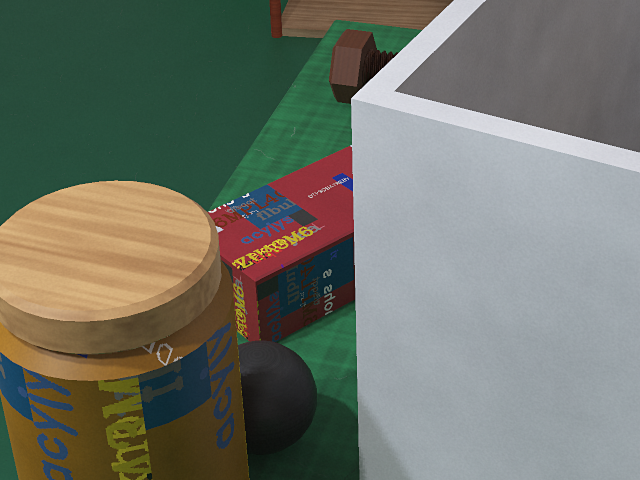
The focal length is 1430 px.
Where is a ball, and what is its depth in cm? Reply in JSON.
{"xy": [275, 396], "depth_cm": 48.2}
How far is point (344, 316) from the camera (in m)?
0.567
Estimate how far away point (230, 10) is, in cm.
211.2
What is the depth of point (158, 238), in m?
0.396
